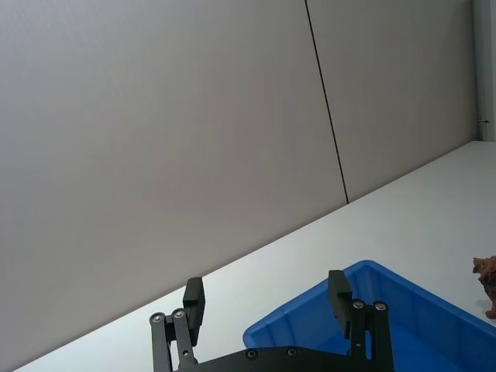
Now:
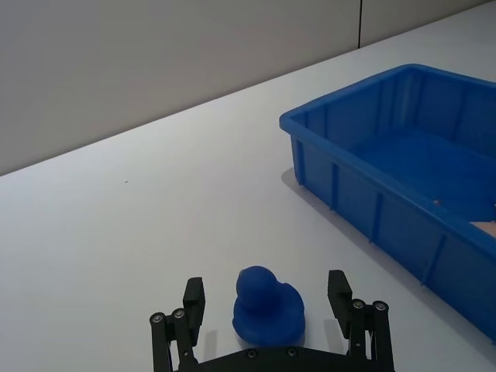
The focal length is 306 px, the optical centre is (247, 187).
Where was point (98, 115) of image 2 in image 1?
[106, 296]
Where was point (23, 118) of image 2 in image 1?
[44, 308]
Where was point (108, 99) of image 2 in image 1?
[115, 282]
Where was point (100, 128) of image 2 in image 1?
[108, 306]
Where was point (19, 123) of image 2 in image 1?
[40, 313]
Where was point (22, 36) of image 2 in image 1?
[50, 249]
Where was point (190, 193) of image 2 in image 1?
out of view
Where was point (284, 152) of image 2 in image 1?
hidden
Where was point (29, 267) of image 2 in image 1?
out of view
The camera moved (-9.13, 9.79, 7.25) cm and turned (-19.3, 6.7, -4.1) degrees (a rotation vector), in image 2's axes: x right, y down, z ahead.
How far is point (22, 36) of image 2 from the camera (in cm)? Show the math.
Same point in image 1: (50, 249)
Lens distortion: small
With the camera's turn undone = (50, 249) rotated by (19.3, -6.7, 4.1) degrees = (-5, 129)
Shift in y = 129 - 36 = 93 px
Pixels from centre = 129 - 187 = -58 px
Depth = (focal length * move down - pixels from centre * move ahead) / shift = (306 * 9.79 - (-58) * 7.25) / 93 = (2995.74 - (-420.5)) / 93 = 3416.24 / 93 = 36.7 cm
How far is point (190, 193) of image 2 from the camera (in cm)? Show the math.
Same point in image 1: out of view, so can't triangulate
Estimated depth: about 33.4 cm
